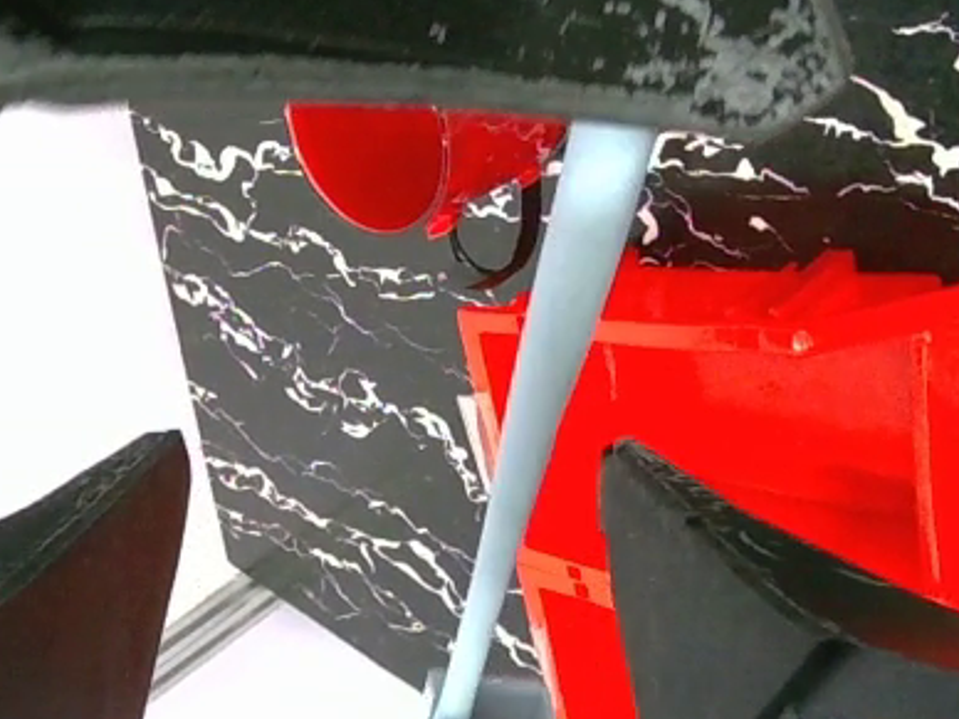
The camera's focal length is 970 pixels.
Question: How close are the fingertips to the red cup, distance-wise? No need to be exact.
Answer: approximately 28 centimeters

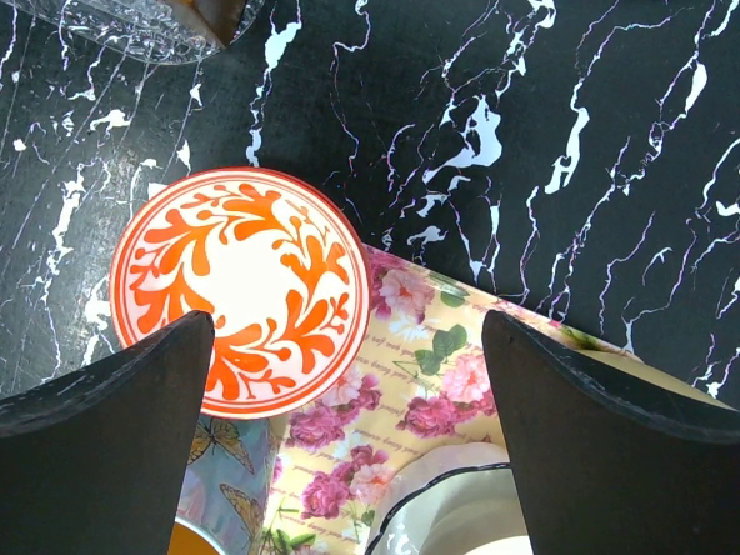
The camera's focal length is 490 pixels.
Question: How close are the fingertips to the orange-patterned bowl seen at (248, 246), distance-wise? No need to be exact.
Answer: approximately 12 centimeters

